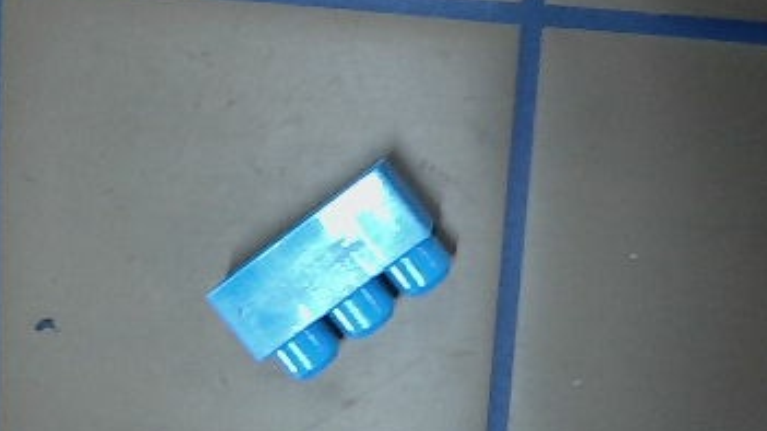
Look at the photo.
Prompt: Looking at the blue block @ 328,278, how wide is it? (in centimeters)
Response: About 5.8 centimeters across.

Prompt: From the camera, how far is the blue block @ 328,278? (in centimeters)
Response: 43.3 centimeters, roughly.

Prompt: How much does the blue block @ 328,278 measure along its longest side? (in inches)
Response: It measures roughly 3.8 inches.

